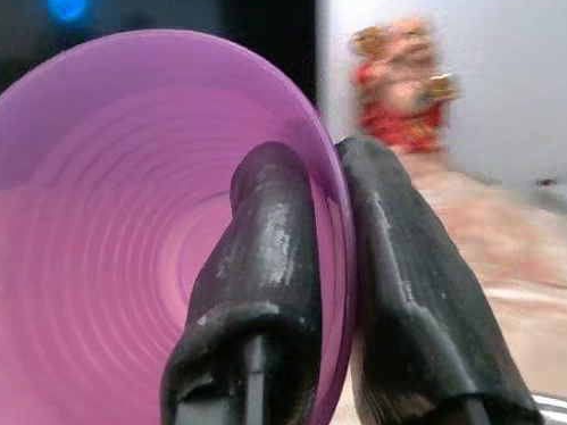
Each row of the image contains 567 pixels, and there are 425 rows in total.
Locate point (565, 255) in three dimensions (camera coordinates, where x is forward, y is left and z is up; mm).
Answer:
(500, -316, -48)

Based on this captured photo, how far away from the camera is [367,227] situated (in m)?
0.066

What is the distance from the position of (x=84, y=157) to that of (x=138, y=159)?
1.4 centimetres

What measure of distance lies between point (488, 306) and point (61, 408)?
9.0 centimetres

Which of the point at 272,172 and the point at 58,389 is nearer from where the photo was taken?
the point at 272,172

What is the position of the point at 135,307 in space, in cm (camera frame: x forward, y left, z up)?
(13.2, 4.2, -2.7)

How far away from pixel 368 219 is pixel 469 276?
0.053ft

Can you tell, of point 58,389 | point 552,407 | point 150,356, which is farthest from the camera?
point 552,407

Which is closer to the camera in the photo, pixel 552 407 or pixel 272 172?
pixel 272 172

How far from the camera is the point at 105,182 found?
12.9cm

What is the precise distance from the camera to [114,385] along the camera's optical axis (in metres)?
0.113

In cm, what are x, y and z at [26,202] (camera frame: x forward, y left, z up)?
(11.6, 6.4, 0.2)

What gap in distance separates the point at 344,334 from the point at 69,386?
0.242 ft

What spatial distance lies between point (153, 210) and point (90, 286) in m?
0.027

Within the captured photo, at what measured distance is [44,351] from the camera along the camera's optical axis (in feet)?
0.360

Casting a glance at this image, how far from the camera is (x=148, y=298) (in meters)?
0.135

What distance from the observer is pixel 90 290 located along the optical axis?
4.97 inches

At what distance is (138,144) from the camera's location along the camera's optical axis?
5.02 inches

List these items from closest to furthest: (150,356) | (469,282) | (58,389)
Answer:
(469,282)
(58,389)
(150,356)

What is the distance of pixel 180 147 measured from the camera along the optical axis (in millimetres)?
130

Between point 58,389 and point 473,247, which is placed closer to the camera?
point 58,389

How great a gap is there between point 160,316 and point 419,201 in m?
0.091

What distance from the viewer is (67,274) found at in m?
0.123
